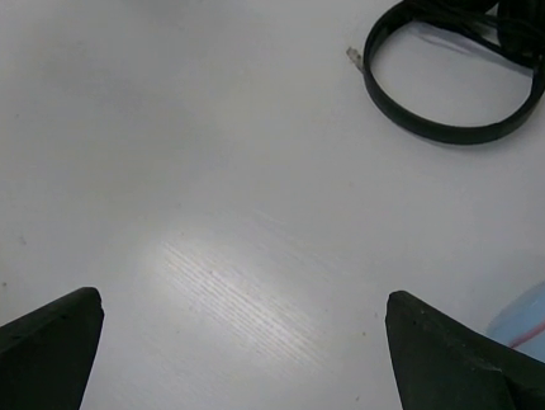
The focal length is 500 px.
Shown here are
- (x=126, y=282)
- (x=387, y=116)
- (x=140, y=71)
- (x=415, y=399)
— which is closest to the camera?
(x=415, y=399)

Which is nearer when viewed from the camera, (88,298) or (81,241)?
(88,298)

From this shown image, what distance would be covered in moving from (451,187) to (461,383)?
327 mm

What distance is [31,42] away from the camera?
516 mm

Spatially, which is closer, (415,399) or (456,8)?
(415,399)

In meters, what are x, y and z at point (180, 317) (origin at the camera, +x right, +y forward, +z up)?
(-0.072, 0.383, -0.088)

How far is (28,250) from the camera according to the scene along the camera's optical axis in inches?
16.64

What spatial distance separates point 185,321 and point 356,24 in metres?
0.309

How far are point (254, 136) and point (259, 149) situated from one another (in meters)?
0.014

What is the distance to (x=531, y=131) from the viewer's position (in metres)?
0.408

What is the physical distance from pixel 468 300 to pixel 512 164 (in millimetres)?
118

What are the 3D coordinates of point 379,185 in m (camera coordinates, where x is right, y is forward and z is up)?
(0.086, 0.406, 0.015)

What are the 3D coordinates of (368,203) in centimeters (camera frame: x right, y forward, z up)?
(7.6, 40.1, 0.1)

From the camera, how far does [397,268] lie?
0.377m

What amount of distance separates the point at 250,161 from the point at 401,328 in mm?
309

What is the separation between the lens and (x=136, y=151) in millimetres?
448

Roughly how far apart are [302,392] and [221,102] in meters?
0.260

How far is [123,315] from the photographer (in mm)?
389

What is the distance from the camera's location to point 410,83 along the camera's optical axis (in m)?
0.440

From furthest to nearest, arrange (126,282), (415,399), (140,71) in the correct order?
(140,71)
(126,282)
(415,399)

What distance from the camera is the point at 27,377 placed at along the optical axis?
3.93 inches

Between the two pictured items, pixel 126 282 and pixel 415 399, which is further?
pixel 126 282

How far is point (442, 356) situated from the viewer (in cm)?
10.2
